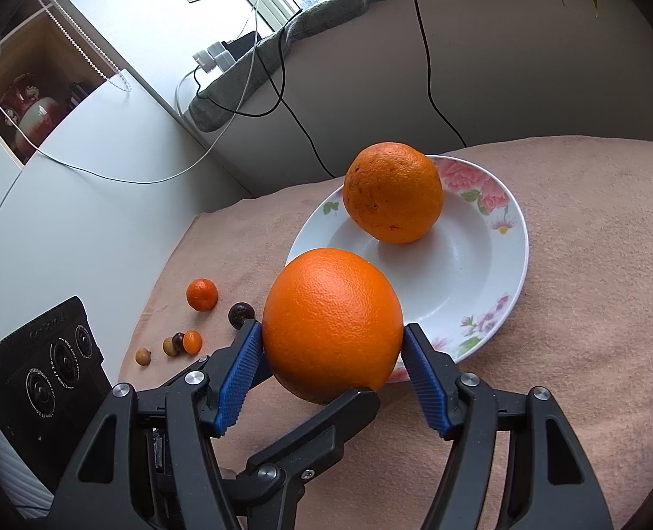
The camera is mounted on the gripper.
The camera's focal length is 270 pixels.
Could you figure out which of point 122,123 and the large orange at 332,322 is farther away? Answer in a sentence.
Point 122,123 lies farther out.

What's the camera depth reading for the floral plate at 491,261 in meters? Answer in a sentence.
I'd estimate 0.137 m.

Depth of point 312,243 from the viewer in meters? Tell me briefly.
Roughly 0.225 m.

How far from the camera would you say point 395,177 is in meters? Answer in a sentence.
Its depth is about 0.153 m.

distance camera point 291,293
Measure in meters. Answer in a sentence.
I'd say 0.101 m.

